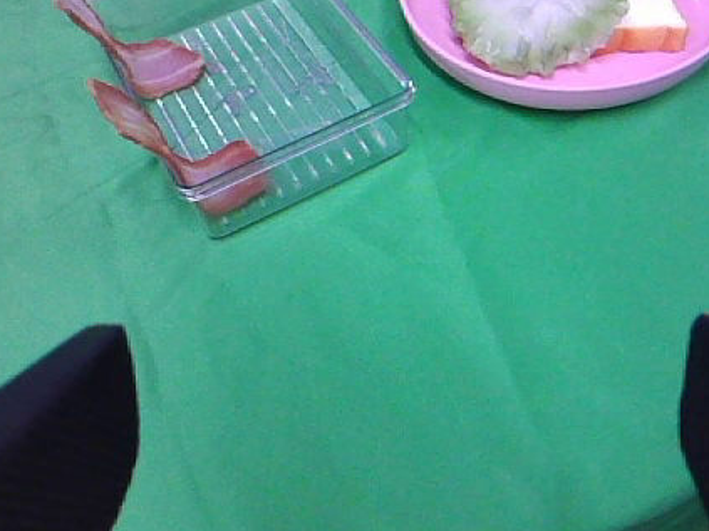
- how far is the bacon strip near x=161, y=67 away from the gripper tips
Report lengths in centimetres. Tell me briefly.
- Around 43.4 cm, I'd say.
